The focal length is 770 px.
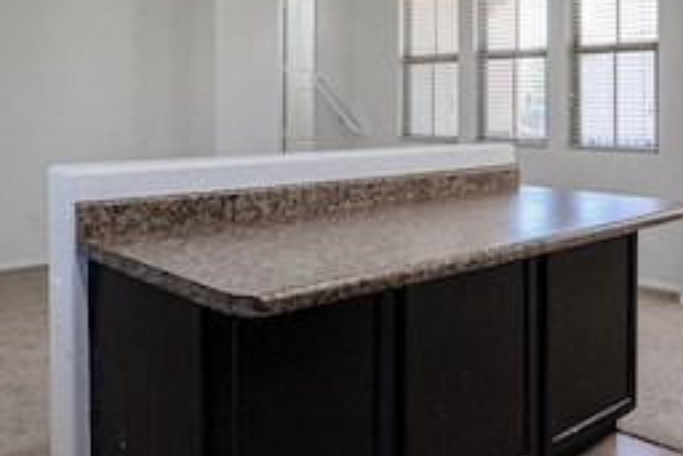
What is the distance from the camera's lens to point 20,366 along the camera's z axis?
388 cm

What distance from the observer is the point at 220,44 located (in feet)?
20.2

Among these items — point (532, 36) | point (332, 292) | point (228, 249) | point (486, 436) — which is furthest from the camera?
point (532, 36)

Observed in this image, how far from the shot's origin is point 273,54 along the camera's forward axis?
649cm

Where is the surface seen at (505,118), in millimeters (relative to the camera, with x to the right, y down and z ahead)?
(1305, -869, 5912)

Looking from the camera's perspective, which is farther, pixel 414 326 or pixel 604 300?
pixel 604 300

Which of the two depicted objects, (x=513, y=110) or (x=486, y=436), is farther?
(x=513, y=110)

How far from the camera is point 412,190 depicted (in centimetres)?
276

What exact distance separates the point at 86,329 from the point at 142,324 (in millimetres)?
292

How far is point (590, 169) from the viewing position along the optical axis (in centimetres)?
533

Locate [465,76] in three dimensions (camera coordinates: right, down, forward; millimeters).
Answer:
(1022, -1245, 6094)

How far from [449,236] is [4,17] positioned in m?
4.72

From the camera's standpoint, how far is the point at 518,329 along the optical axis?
2406mm

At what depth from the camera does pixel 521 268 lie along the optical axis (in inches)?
93.2

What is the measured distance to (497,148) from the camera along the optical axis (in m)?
3.17

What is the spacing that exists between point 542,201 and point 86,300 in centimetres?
156

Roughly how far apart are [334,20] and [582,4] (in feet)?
9.07

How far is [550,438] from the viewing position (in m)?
2.58

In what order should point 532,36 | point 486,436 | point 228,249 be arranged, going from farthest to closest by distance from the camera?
point 532,36
point 486,436
point 228,249

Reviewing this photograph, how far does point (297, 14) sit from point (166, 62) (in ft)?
6.36

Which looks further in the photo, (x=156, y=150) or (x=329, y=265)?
(x=156, y=150)

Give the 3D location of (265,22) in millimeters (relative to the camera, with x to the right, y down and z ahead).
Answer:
(-623, -1742, 6401)

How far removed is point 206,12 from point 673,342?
4298mm
